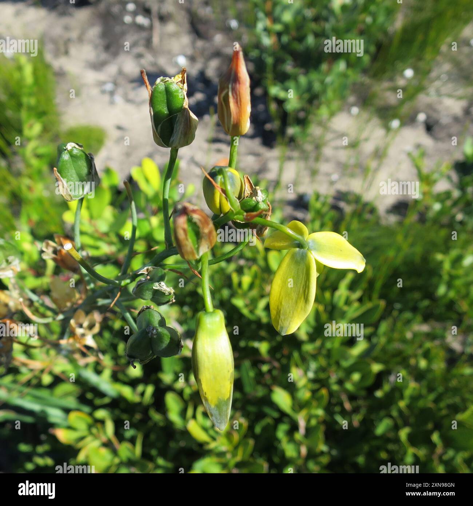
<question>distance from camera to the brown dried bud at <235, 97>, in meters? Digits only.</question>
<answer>0.114</answer>
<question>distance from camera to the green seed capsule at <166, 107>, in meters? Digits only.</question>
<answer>0.113</answer>
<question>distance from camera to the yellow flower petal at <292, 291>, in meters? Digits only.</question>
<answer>0.116</answer>
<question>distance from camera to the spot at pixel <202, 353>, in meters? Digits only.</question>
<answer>0.106</answer>
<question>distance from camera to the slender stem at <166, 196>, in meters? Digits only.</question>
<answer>0.117</answer>
